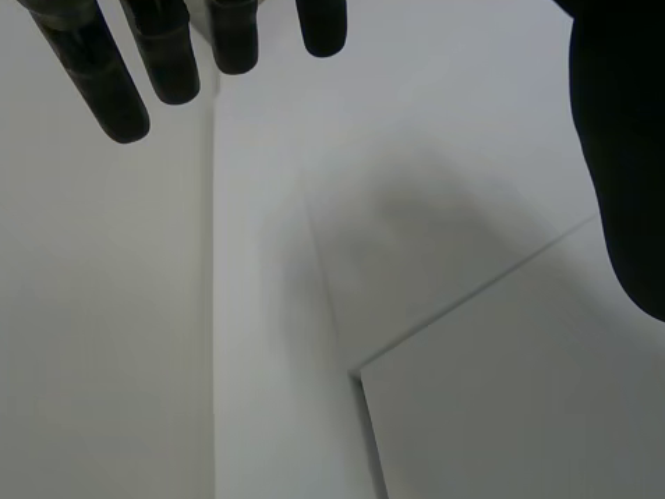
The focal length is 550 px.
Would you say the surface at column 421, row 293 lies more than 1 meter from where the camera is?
no

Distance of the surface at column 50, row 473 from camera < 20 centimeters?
no

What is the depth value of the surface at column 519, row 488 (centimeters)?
32.3

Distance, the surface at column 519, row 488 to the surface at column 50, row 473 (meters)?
0.385

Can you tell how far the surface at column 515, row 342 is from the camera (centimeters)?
37.0

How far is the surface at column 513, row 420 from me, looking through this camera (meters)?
0.344

